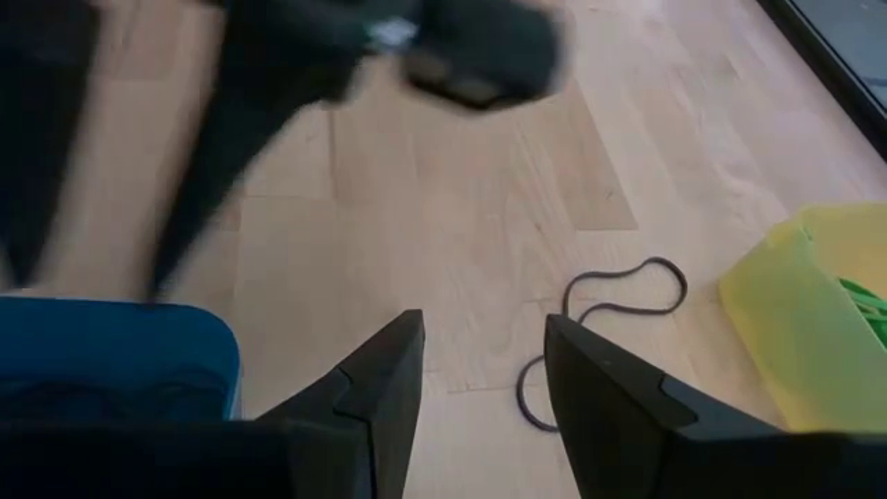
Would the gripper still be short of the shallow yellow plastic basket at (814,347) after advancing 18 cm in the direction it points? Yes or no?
no
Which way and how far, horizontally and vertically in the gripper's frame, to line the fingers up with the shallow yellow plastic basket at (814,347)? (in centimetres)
17.1 cm to the right and 6.6 cm down
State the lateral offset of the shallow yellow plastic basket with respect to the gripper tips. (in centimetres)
17.1 cm to the right
